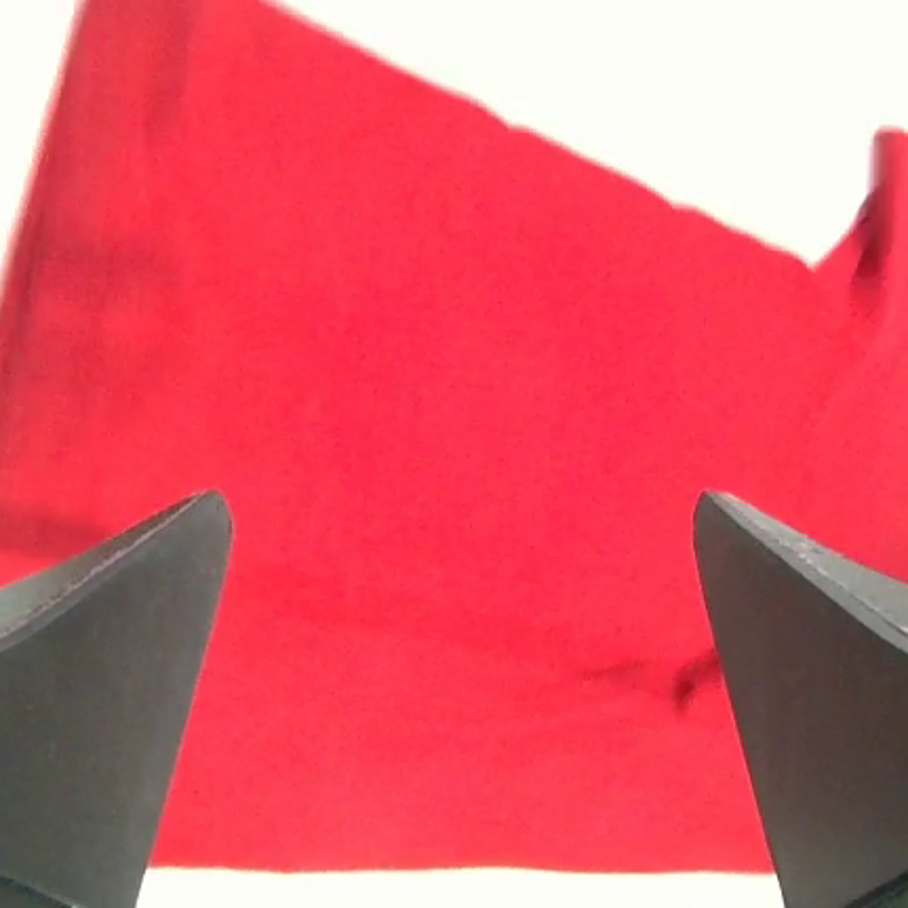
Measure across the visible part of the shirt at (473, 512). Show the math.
True size ≈ 34.1 cm
Opposite edges: (394, 866), (556, 147)
Size in pixels = √((556 - 394)² + (866 - 147)²) = 737 px
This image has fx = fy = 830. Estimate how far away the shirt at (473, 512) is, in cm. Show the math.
Depth = focal length · true size / size in pixels = 830 · 34.1 / 737 = 38.4 cm
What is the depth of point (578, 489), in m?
0.399
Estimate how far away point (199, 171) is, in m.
0.316
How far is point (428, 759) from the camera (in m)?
0.380
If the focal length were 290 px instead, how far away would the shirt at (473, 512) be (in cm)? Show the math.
Depth = focal length · true size / size in pixels = 290 · 34.1 / 737 = 13.4 cm
